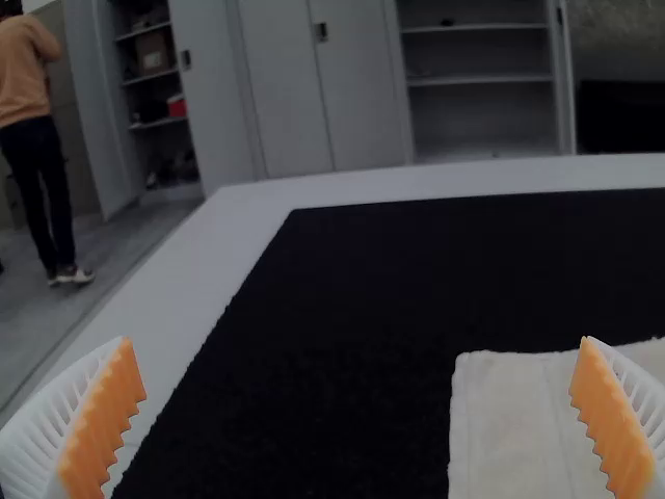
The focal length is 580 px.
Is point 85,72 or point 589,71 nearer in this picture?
point 85,72

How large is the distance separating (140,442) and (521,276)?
0.426 m

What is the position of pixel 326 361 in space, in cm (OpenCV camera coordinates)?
(-3.2, 9.1, 51.0)

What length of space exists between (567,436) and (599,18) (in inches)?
153.79

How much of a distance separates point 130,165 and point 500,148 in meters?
2.592

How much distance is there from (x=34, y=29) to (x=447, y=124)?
9.180ft

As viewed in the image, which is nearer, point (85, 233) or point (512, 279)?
point (512, 279)

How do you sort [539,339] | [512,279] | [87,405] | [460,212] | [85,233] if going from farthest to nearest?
[85,233]
[460,212]
[512,279]
[539,339]
[87,405]

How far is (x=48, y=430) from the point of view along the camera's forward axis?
8.6 cm

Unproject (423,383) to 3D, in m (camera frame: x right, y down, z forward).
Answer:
(0.050, 0.101, 0.461)

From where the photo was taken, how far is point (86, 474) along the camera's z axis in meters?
0.088

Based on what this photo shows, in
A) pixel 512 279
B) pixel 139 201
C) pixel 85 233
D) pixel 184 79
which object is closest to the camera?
pixel 512 279

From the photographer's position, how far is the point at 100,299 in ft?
8.112

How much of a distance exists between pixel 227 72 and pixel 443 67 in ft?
4.722

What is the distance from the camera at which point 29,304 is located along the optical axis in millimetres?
2547

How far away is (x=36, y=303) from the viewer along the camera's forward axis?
254.5 centimetres

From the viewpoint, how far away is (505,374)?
0.453 m

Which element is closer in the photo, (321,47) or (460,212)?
(460,212)

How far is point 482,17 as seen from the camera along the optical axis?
3.432 metres

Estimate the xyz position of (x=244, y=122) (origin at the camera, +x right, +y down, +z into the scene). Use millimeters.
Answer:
(-767, -895, 3575)

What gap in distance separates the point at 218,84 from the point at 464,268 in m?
3.068

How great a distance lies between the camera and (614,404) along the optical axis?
9.9cm

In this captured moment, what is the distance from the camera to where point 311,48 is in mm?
3354
